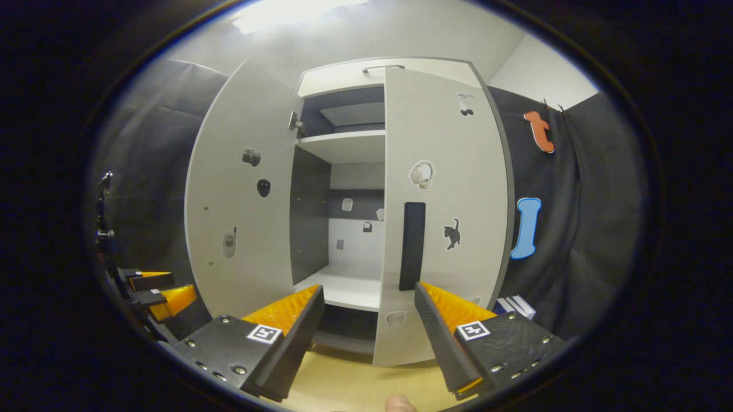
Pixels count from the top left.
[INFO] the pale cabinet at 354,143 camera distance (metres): 0.432
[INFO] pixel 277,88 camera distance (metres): 0.282
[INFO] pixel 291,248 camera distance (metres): 0.434
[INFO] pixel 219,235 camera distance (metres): 0.210
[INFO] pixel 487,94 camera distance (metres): 0.291
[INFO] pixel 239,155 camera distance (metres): 0.240
